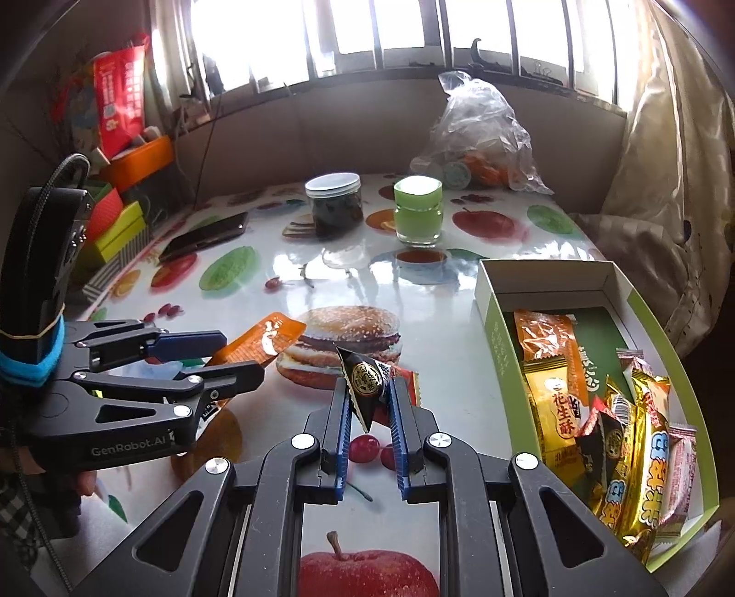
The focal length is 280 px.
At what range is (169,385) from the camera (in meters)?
0.103

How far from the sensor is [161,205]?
0.543 m

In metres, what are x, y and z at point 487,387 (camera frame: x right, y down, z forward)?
(0.080, 0.050, 0.170)

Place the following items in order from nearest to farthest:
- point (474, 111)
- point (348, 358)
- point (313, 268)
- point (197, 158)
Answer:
point (348, 358) < point (313, 268) < point (474, 111) < point (197, 158)

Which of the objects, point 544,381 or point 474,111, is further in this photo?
point 474,111

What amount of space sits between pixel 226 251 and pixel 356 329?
0.249m

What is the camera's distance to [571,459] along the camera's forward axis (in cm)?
10.2

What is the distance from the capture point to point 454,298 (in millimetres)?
235

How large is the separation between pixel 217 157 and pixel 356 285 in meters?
0.558

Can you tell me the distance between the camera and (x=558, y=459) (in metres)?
0.105

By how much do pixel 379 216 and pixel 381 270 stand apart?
0.127 meters

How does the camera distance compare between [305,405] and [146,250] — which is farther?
[146,250]

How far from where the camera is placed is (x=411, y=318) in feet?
0.737

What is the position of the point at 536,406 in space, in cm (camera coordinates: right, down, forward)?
(9.2, 5.1, 12.7)

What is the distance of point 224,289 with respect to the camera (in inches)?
11.25

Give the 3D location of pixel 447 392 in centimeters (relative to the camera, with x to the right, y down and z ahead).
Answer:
(5.2, 5.2, 17.3)

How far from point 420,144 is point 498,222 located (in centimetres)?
28.3

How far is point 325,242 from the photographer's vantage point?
33.1 cm

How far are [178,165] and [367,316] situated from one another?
2.243 feet

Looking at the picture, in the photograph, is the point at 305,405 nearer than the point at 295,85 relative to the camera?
Yes

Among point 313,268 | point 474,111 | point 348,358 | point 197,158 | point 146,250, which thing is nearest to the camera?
point 348,358

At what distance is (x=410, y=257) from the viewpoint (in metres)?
0.286

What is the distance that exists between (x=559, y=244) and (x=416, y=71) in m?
0.431
